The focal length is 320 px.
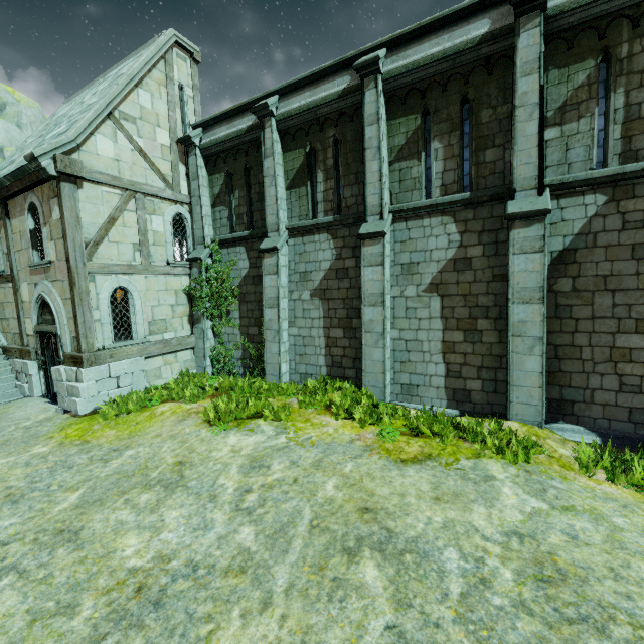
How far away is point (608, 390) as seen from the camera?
7.09 meters

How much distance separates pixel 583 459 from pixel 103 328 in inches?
508

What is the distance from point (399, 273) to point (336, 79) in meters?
6.18

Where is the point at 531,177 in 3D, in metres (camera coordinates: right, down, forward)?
(4.81, -3.31, 7.38)

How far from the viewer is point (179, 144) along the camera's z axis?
12.7 m

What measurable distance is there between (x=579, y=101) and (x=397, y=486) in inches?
353

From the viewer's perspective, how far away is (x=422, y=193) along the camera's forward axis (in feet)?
29.4

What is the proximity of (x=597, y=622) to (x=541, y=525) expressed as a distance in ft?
4.17

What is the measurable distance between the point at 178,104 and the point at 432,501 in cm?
1550

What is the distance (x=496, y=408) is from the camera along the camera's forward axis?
8180 millimetres

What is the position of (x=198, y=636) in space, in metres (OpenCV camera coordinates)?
(-1.26, 3.22, 3.30)

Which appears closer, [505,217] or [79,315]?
[505,217]

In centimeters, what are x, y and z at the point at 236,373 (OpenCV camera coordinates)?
(-330, 201, 1248)

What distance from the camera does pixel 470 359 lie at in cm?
845

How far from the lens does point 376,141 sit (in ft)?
29.6

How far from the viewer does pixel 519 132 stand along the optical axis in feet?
24.2

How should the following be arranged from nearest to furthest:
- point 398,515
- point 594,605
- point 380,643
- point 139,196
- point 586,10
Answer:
point 380,643, point 594,605, point 398,515, point 586,10, point 139,196

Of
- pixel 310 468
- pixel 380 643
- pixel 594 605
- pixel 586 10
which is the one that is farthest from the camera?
pixel 586 10

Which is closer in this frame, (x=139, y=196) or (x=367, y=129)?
(x=367, y=129)

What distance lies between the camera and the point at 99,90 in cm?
1241

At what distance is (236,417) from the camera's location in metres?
8.41

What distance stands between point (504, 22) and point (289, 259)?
813 cm

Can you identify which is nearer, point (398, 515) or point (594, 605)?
point (594, 605)
